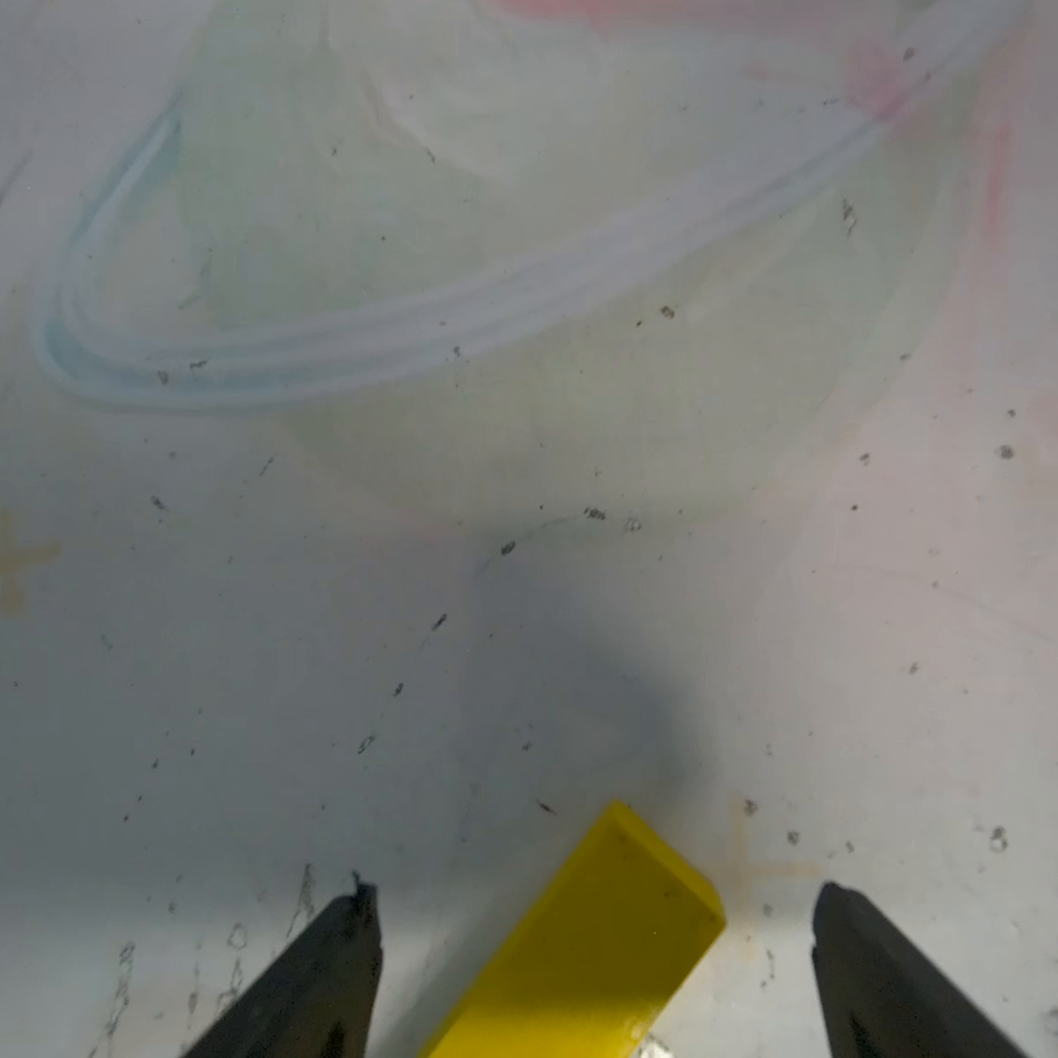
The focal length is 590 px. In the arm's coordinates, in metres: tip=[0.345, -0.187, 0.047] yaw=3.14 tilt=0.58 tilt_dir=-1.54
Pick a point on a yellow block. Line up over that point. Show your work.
Yellow block: at (569, 994)
Where the gripper would land: (600, 843)
Offset right in the picture ≈ -0.006 m
Offset up in the picture ≈ -0.027 m
Picture right, in the arm's axes = (cos(yaw), sin(yaw)) = (cos(3.14), sin(3.14)) = (-1.000, 0.002)
Picture up, in the arm's axes = (-sin(yaw), cos(yaw)) = (-0.002, -1.000)
Move = offset right × picture right + offset up × picture up = -0.006 × (-1.000, 0.002) + (-0.027) × (-0.002, -1.000) = (0.006, 0.027) m
Goal = tip + move = (0.345, -0.187) + (0.006, 0.027) = (0.351, -0.160) m
Distance to move = √(0.006² + 0.027²) = 0.028 m
Lined up before moving (within 0.02 m)? 0.028 ≥ 0.02, so no
